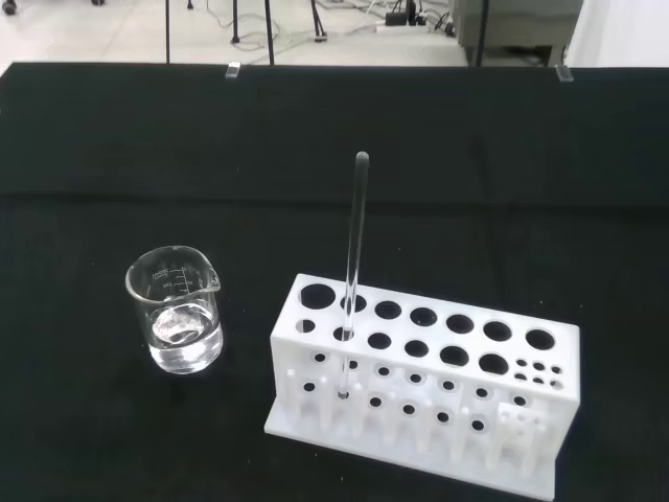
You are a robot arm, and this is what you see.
Q: Roughly how far is point <36, 36> from the white test tube rack at <419, 387> in the actual scene, in inches? Roughly is fine.
A: 110in
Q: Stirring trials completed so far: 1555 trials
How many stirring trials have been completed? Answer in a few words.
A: 1555 trials
Q: Guess how far the white test tube rack at <419, 387> is from the lens. [inches] Roughly is fine.
A: 19in
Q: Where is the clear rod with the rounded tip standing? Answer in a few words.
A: In the white rack
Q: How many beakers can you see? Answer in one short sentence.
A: There is one beaker.
Q: Estimate, in the real 3D scene, the distance from point <424, 424> to point <147, 23>. [inches] Roughly is fine.
A: 107in
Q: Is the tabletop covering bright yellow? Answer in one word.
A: No
Q: From where the camera sits, does point <424, 424> lie nearer than point <629, 26>? Return a boolean.
A: true
